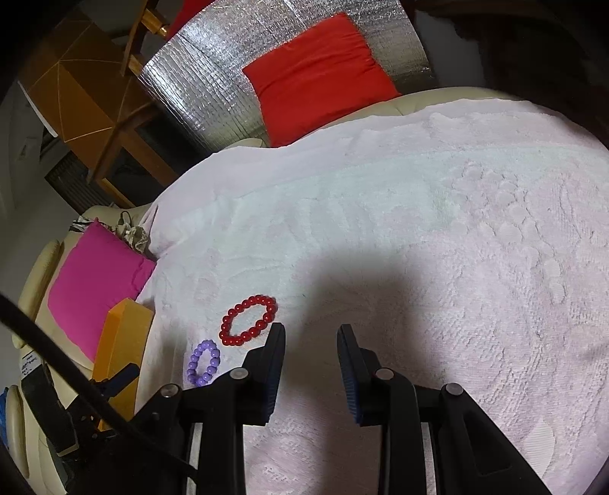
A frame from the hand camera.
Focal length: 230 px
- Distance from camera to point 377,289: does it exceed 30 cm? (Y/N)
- N
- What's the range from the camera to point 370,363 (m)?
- 0.087 m
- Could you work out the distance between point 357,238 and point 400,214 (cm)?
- 4.6 cm
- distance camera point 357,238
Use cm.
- 21.3 cm
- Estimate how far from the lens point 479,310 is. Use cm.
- 12.7 cm
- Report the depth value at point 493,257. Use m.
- 0.137 m
